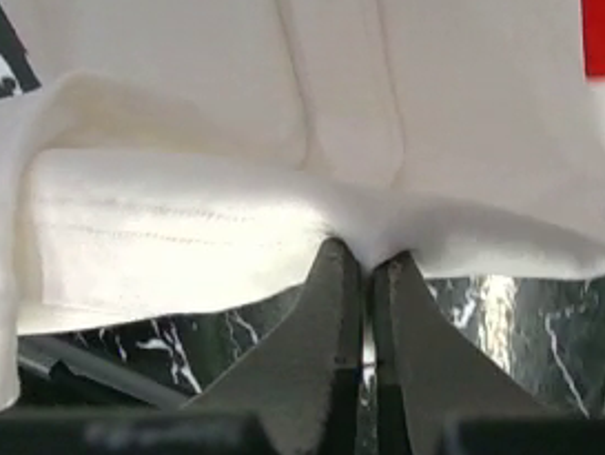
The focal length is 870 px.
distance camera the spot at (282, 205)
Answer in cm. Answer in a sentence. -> The spot at (282, 205) sits 15.2 centimeters from the camera.
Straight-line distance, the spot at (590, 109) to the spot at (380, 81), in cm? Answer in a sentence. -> Between the spot at (590, 109) and the spot at (380, 81), the distance is 6.6 centimeters.
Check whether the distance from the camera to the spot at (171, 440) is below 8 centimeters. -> Yep.
